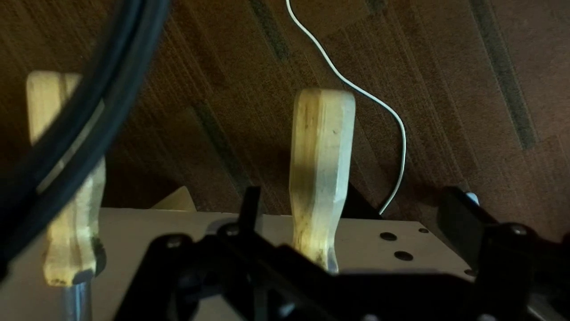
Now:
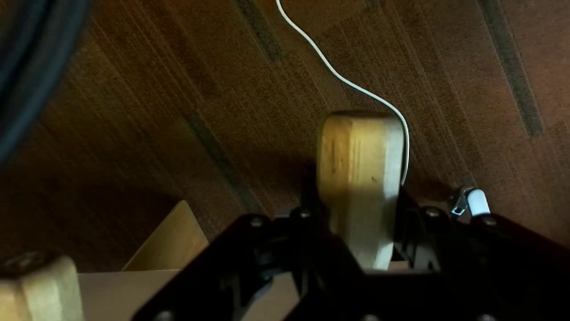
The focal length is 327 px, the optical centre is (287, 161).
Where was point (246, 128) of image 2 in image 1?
[250, 120]
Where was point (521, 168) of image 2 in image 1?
[514, 179]
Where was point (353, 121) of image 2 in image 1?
moved
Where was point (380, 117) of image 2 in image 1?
moved
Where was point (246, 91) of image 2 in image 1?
[252, 85]
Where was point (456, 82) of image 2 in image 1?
[452, 90]
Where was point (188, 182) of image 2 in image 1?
[191, 169]
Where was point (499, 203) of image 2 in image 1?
[493, 212]
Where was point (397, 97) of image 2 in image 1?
[396, 101]
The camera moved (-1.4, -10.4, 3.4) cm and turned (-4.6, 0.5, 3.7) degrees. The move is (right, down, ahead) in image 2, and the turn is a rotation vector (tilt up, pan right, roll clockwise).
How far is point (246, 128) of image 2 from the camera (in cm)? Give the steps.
Same point in image 1: (250, 120)
Lens distortion: small
Without the rotation = (250, 120) rotated by (4.6, -0.5, -3.7) degrees = (243, 96)
Shift in y = 96 − 128 = -32 px
Pixels from centre = 96 − 161 = -65 px
Depth = (focal length × move down − pixels from centre × move ahead) ÷ shift = (327 × (-10.4) − (-65) × 3.4) ÷ (-32) = (-3400.8 − (-221)) ÷ (-32) = -3179.8 ÷ (-32) = 99.4 cm
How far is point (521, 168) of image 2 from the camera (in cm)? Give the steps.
Same point in image 1: (514, 179)
Lens distortion: small
Without the rotation = (514, 179) rotated by (4.6, -0.5, -3.7) degrees = (510, 138)
Shift in y = 138 − 168 = -30 px
Pixels from centre = 138 − 161 = -23 px
Depth = (focal length × move down − pixels from centre × move ahead) ÷ shift = (327 × (-10.4) − (-23) × 3.4) ÷ (-30) = (-3400.8 − (-78.2)) ÷ (-30) = -3322.6 ÷ (-30) = 110.8 cm
